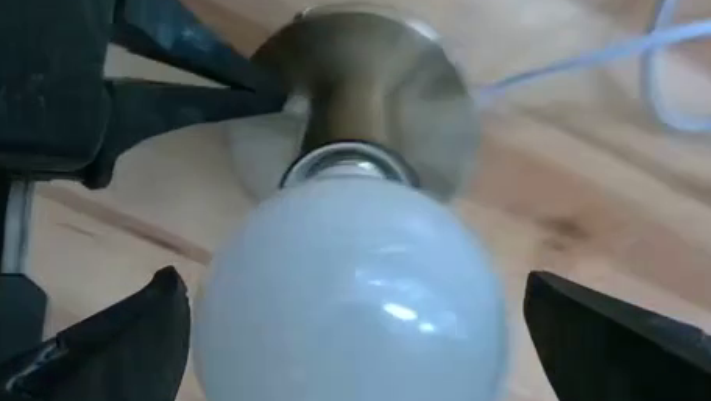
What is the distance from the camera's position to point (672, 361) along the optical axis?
7.1cm

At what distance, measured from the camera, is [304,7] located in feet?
0.65

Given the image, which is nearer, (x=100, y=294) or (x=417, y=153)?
(x=417, y=153)

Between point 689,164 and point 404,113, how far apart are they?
0.12 meters

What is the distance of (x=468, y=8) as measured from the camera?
0.20 meters

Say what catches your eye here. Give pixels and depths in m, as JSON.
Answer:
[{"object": "bulb", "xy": [353, 331], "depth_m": 0.086}]

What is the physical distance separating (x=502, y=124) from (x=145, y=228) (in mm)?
171

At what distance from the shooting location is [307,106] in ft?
0.66

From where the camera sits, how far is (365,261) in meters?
0.09

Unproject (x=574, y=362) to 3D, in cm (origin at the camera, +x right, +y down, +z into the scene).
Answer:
(3.8, 2.9, 9.2)

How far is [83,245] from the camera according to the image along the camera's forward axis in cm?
24.2

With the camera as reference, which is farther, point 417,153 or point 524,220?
point 524,220

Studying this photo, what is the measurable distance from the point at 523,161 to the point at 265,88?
11.6 centimetres

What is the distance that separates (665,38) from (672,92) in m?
0.02

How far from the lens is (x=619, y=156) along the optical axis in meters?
0.23

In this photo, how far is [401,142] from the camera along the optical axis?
213 mm

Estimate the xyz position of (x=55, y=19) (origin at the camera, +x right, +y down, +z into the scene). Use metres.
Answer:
(-0.044, -0.027, 0.071)

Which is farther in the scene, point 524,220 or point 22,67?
point 524,220
